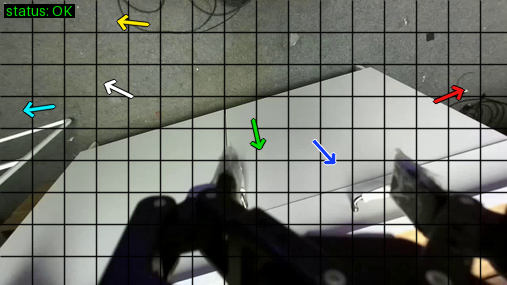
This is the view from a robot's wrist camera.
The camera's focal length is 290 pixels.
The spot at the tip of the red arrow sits 129 cm from the camera.
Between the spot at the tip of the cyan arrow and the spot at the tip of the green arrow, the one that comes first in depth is the spot at the tip of the green arrow.
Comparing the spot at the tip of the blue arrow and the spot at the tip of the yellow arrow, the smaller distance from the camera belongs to the spot at the tip of the blue arrow.
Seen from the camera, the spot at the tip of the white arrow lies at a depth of 115 cm.
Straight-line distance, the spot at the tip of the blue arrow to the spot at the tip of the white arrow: 95 cm.
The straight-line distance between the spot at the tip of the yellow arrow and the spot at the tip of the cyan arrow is 55 cm.
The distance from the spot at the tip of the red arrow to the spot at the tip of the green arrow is 105 cm.
